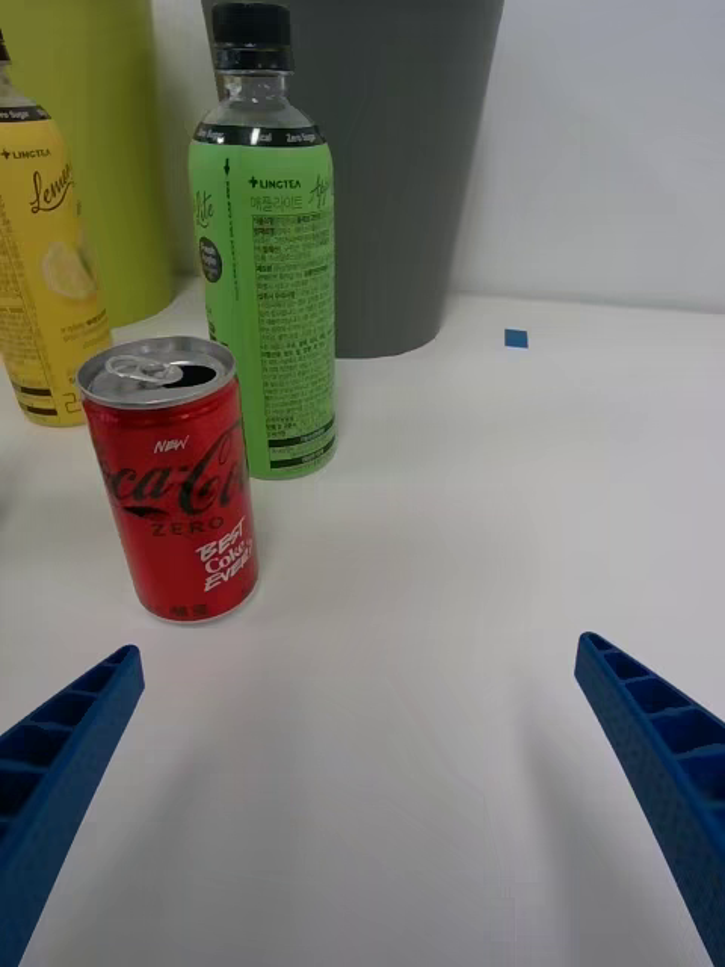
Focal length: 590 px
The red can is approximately 0.049 m in width.
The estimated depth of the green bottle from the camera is 0.238 m.
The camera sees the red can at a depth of 0.189 m.
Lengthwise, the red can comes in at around 0.110 m.
